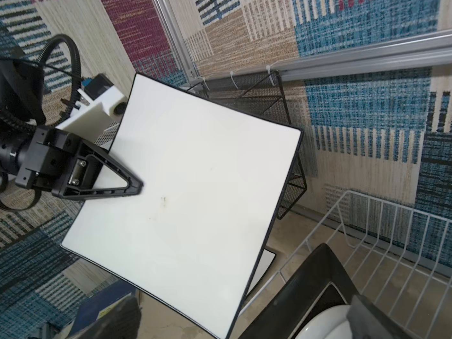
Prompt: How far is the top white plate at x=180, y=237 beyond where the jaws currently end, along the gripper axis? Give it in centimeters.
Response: About 13.5 cm.

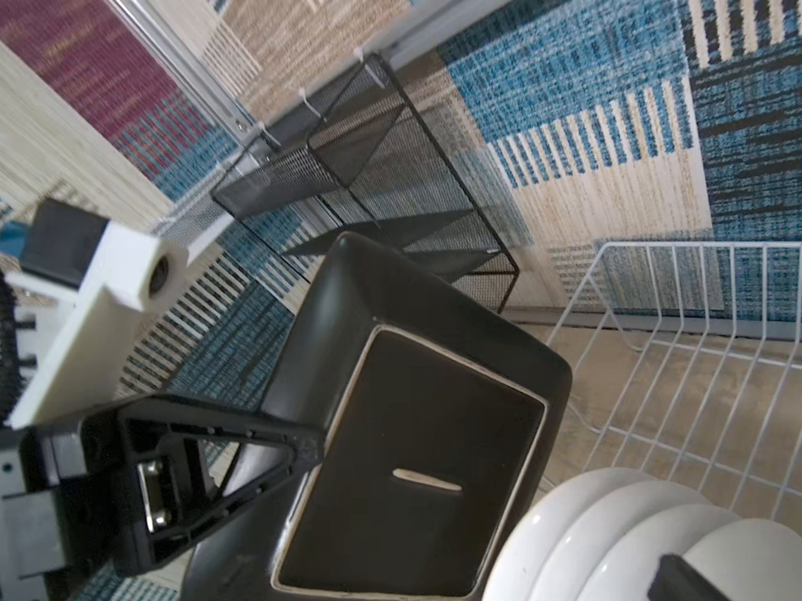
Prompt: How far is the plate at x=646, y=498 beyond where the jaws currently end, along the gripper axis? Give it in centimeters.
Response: About 10.8 cm.

